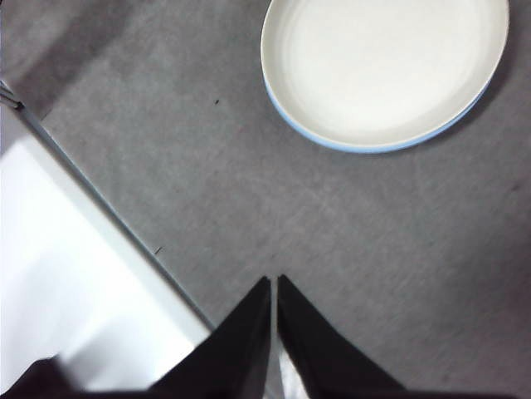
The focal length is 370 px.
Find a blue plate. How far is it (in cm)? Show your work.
Pixel: (365, 147)
Endpoints: (263, 76), (492, 76)
Span in pixels = 492 - 263 = 229 px
Real span: about 18.6 cm
Distance from the camera = focal length * real span / span in pixels = 370 * 18.6 / 229 = 30.1 cm
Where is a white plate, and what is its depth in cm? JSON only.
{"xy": [386, 67], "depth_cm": 33.7}
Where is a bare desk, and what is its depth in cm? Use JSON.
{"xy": [250, 191], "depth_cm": 35.0}
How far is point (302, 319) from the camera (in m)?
0.091
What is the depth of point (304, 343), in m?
0.080
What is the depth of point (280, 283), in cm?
11.5
